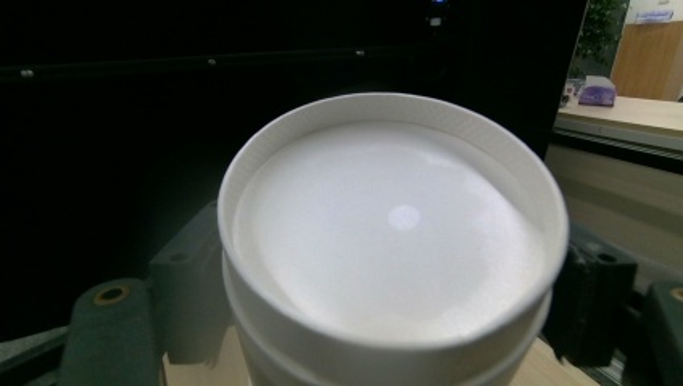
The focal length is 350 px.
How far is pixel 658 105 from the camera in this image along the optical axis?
156.6cm

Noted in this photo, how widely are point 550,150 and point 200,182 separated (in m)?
1.530

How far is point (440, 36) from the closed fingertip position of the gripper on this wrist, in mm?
1589

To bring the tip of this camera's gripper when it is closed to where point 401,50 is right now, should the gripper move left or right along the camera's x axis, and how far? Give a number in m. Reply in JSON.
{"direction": "right", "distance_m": 0.238}

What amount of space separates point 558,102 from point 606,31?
363.7 centimetres

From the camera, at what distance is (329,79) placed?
4.430 ft

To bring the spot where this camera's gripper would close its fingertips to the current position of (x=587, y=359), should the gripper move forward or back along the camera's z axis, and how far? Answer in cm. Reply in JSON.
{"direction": "back", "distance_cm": 3.7}

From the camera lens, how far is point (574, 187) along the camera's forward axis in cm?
153.9

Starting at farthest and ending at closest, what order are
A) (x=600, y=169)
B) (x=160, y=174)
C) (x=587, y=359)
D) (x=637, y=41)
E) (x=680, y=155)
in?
(x=637, y=41)
(x=600, y=169)
(x=160, y=174)
(x=680, y=155)
(x=587, y=359)

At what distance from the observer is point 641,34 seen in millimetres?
3455

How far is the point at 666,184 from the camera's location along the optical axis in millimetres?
1252

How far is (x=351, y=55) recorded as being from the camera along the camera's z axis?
1.351 metres

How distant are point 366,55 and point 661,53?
3.627 metres

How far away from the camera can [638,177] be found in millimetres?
1321

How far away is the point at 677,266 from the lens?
1.259m

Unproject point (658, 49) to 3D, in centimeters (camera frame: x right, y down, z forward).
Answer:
(303.9, -137.8, 334.0)

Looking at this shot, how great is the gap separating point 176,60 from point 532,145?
4.158 feet

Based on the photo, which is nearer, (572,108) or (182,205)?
(182,205)

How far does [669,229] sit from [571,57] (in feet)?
2.413

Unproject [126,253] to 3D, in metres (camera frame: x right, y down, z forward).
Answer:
(-0.777, 0.221, 1.261)

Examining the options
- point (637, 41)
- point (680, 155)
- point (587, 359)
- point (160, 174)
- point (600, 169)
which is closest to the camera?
point (587, 359)

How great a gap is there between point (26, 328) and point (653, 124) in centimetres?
234.9

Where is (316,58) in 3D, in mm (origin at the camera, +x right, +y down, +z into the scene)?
(-90, -498, 1298)

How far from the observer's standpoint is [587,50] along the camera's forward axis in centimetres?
388.0

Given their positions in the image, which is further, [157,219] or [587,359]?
[157,219]

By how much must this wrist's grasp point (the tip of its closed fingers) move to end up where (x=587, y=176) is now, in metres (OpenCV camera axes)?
(1.043, -0.077, 1.372)

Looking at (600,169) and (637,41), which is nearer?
(600,169)
